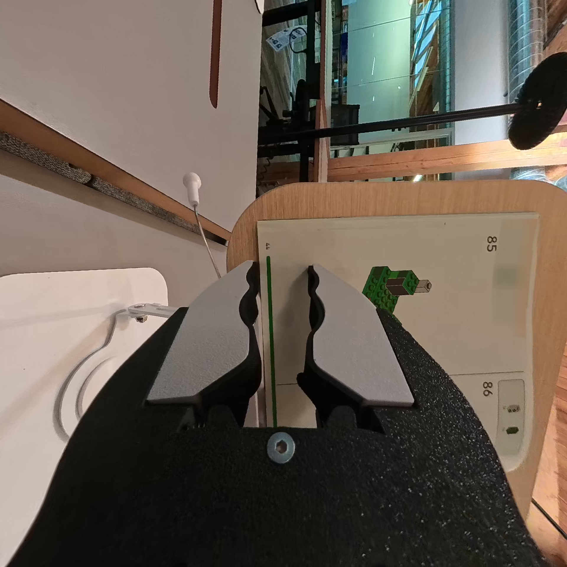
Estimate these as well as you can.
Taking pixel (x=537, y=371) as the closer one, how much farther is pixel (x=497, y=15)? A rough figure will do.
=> 292 cm.
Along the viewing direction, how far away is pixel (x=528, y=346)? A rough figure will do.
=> 16 cm.
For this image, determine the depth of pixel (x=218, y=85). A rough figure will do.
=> 33 cm.
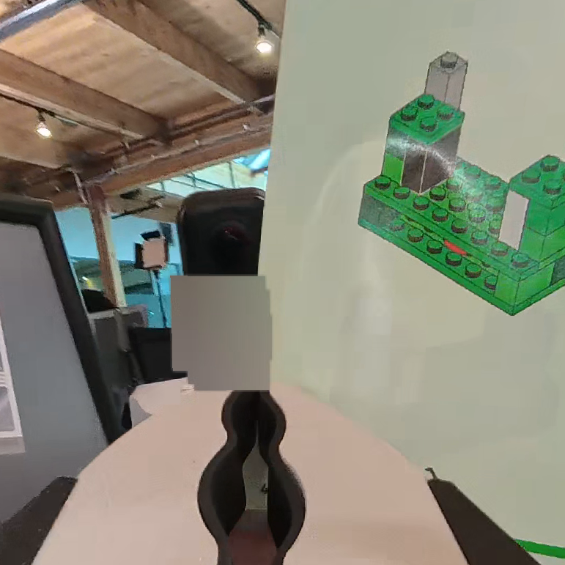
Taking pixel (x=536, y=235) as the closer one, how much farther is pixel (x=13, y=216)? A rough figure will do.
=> 45 cm.
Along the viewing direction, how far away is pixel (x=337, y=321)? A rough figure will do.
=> 13 cm.
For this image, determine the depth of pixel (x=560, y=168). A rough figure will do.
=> 13 cm.
